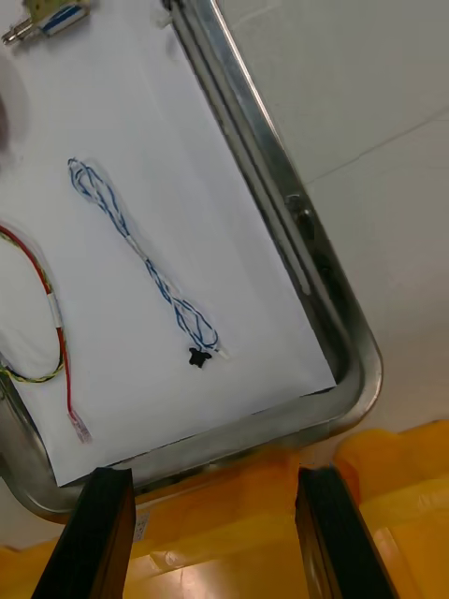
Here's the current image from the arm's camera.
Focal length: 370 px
Between the spot at pixel 254,35 and the spot at pixel 293,574, the lens is nearest to the spot at pixel 254,35.
Along the camera's viewing axis, the spot at pixel 397,340 is twenty-two centimetres out.
The spot at pixel 233,518 lies at roughly nineteen centimetres from the camera.
The image puts the spot at pixel 235,591 at a depth of twenty-seven centimetres.
The range from the camera to the spot at pixel 144,82 is twenty-two centimetres.
The depth of the spot at pixel 153,570 is twenty centimetres.
